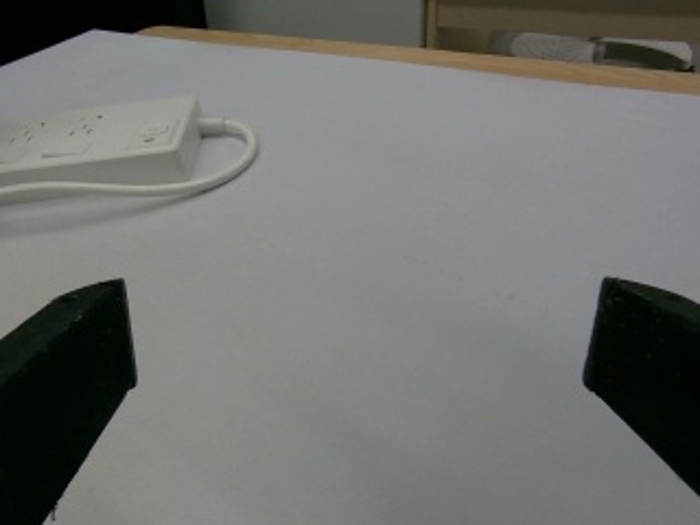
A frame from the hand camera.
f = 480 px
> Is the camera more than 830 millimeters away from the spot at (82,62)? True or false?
False
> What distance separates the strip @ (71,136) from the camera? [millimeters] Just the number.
307
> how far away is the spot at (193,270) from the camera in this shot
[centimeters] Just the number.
23.4
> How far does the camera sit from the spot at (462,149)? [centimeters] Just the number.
30.1
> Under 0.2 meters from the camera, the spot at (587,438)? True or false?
True
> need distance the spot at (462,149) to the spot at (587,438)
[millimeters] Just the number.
191
